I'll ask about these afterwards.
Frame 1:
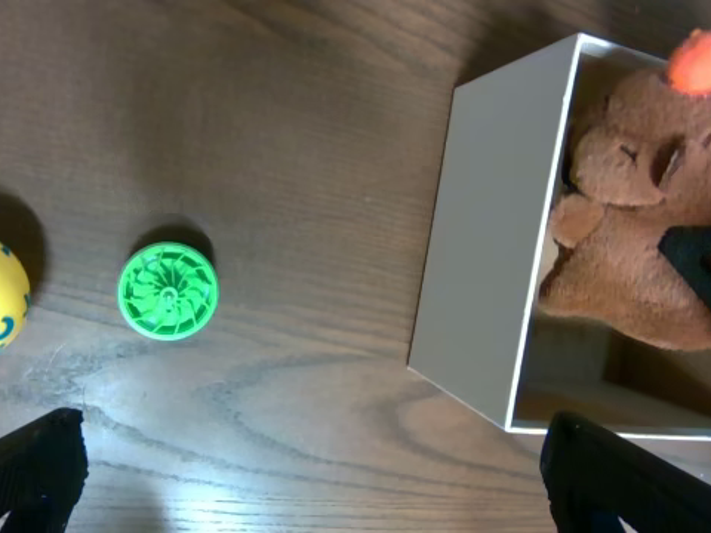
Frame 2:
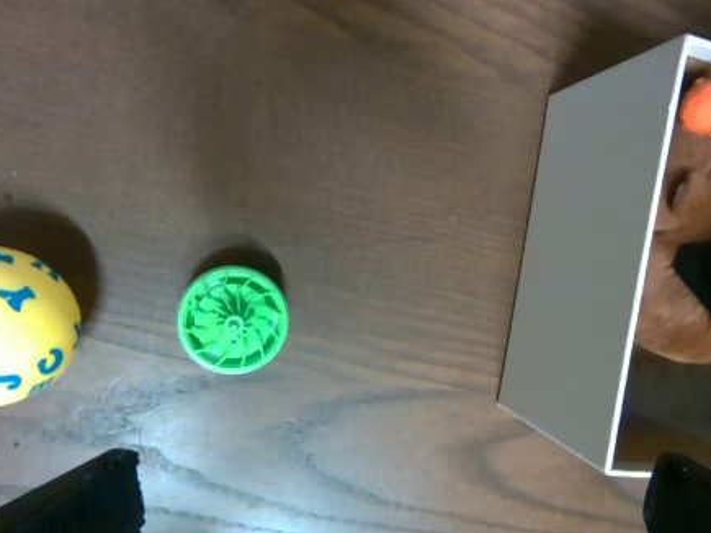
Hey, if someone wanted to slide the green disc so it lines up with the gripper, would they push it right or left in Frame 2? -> right
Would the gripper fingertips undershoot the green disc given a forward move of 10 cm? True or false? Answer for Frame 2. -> True.
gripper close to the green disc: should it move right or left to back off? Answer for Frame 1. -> right
